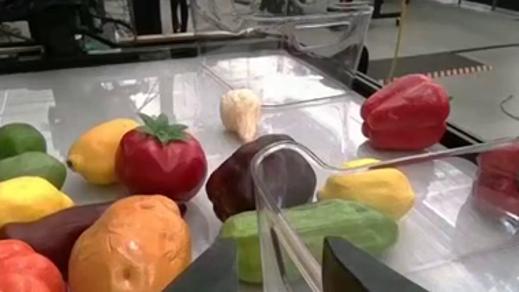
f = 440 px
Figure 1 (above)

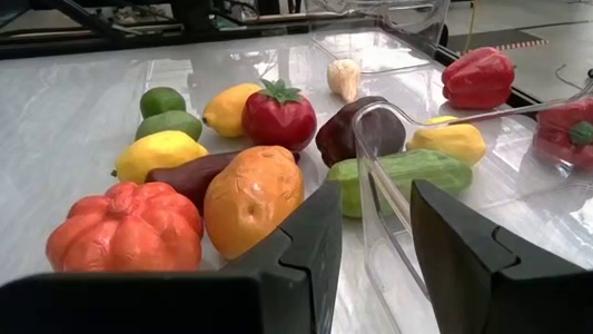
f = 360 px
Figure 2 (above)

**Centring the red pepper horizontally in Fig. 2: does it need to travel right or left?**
left

